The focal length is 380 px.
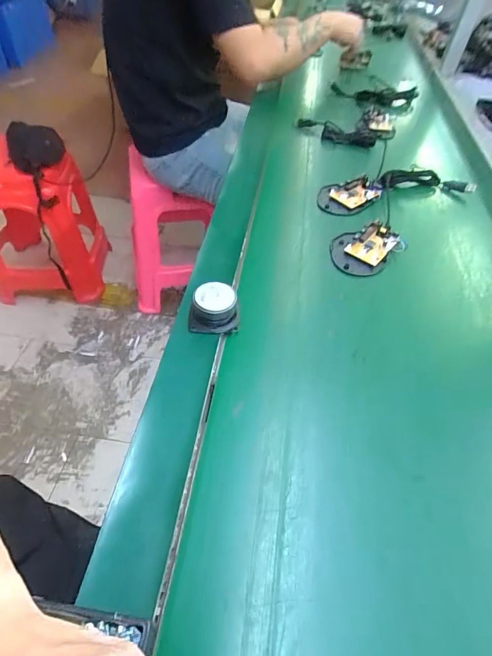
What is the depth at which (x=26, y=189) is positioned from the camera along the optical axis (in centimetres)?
107.1

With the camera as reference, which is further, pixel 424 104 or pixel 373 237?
pixel 424 104

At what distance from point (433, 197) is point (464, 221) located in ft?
0.263

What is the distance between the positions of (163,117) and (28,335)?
82.8 centimetres

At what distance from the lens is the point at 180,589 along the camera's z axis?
271 millimetres

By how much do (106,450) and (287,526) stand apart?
897 mm

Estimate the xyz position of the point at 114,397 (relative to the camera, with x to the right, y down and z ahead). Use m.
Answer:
(-0.396, 0.210, 1.147)

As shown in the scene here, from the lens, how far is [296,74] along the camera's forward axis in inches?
30.52

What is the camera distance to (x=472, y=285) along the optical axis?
0.464 m

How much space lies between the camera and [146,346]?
1272 millimetres

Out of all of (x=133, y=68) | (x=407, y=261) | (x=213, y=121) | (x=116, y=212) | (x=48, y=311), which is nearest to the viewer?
(x=407, y=261)

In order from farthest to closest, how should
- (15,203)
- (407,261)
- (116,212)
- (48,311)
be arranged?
(116,212)
(48,311)
(15,203)
(407,261)

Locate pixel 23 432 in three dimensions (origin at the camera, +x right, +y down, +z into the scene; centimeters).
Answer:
(-62.2, 29.2, 106.4)

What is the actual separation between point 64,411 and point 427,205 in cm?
106.0

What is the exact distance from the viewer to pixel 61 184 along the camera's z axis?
1034 millimetres

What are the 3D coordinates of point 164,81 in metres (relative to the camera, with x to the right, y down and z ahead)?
(-0.183, -0.556, 0.857)

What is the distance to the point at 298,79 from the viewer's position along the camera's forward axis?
0.773 meters

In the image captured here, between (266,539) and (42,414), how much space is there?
1032 millimetres

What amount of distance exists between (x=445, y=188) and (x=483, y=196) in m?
0.057

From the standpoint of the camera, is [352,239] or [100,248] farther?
[100,248]

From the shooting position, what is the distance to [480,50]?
95.2 cm

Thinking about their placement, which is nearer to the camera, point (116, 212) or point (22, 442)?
point (22, 442)

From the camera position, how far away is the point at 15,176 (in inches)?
42.03
